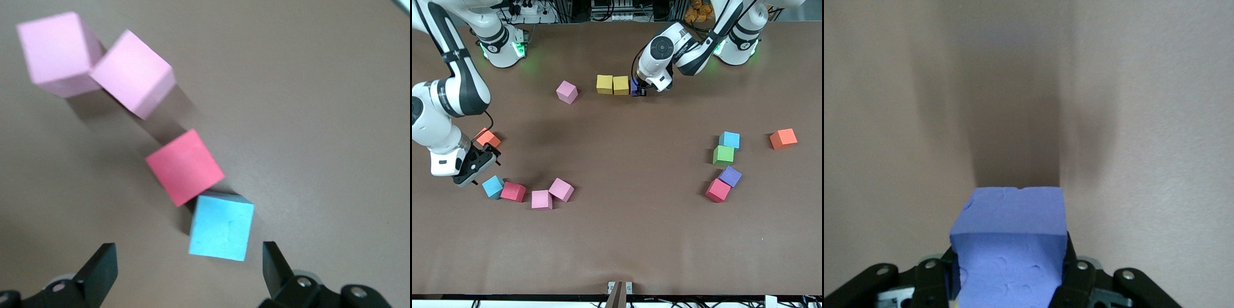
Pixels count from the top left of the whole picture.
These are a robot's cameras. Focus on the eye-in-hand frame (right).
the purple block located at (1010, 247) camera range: 12.1 cm.
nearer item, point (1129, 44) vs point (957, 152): Point (1129, 44).
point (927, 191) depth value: 22.1 cm.
